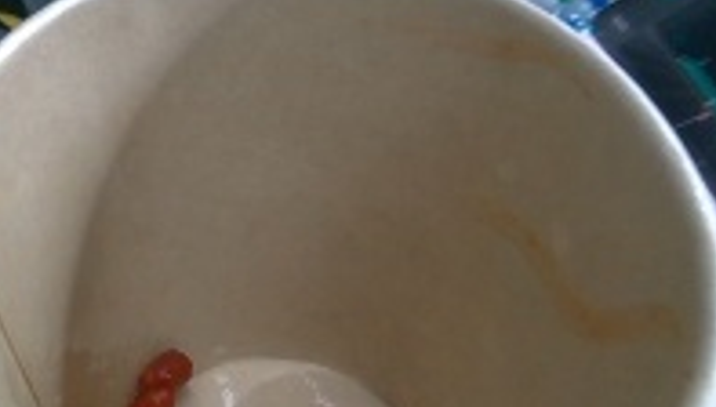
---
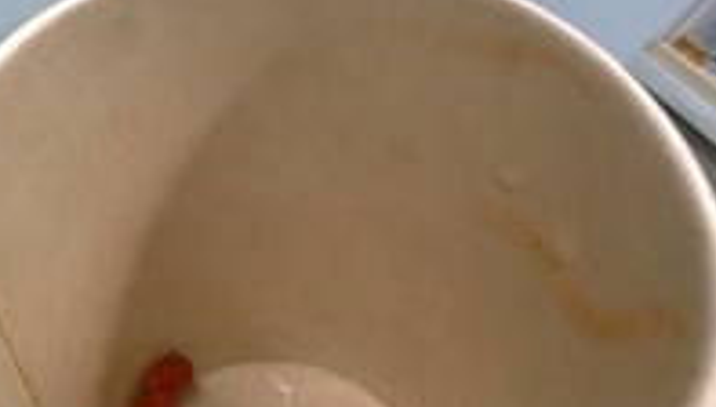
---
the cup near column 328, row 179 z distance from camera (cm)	12.9
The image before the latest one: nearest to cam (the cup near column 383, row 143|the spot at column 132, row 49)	spot at column 132, row 49
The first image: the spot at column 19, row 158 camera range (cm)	8.3
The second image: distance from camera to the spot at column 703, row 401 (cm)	7.0
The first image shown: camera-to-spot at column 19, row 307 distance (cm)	8.7
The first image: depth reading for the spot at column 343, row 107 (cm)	11.5
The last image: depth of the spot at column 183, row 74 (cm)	10.4
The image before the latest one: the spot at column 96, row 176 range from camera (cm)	10.1
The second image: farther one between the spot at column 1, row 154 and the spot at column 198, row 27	spot at column 198, row 27
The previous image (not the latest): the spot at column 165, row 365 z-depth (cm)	14.3
